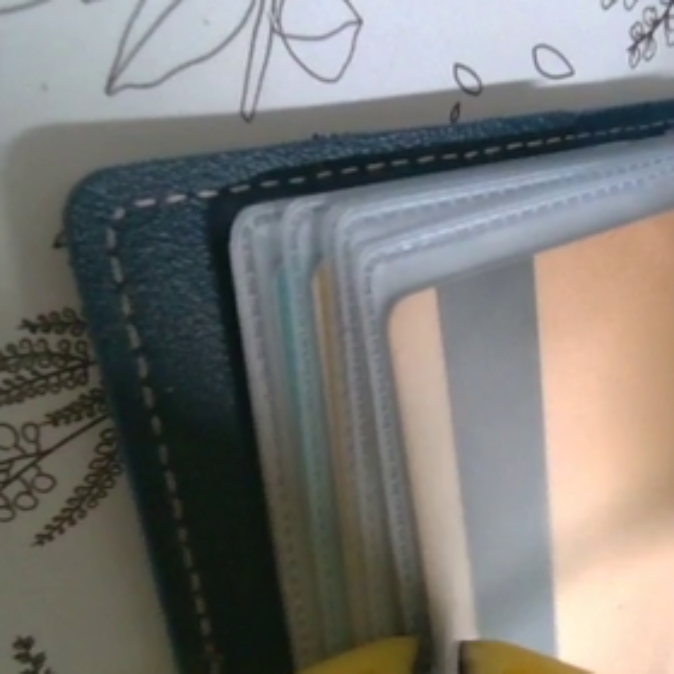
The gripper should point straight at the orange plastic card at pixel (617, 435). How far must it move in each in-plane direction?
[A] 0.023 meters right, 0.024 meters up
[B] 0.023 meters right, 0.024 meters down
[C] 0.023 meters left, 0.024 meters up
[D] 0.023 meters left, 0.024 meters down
[A] 0.023 meters right, 0.024 meters up
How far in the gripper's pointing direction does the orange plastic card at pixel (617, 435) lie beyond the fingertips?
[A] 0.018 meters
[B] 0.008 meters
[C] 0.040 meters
[A] 0.018 meters
